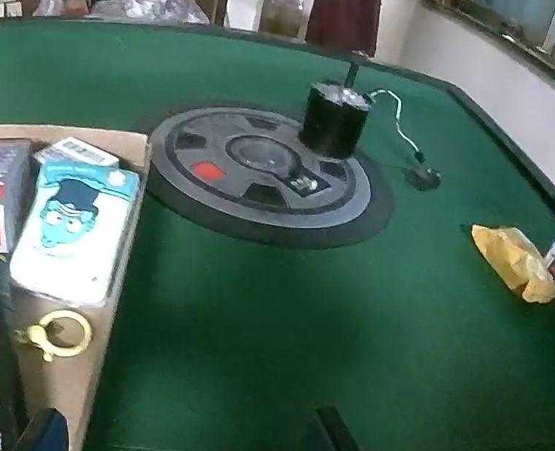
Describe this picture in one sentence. A green tabletop holds a round grey disc with a black cylinder on it, a crumpled yellow packet to the right, and an open cardboard box of small items on the left.
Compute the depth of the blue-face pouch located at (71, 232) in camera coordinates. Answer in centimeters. 19.8 cm
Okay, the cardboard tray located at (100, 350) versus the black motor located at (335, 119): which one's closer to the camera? The cardboard tray
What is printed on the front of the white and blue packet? A blue cartoon face wearing a hat
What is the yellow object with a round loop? It is a yellow ring with a small fitting attached to one side, like a clasp.
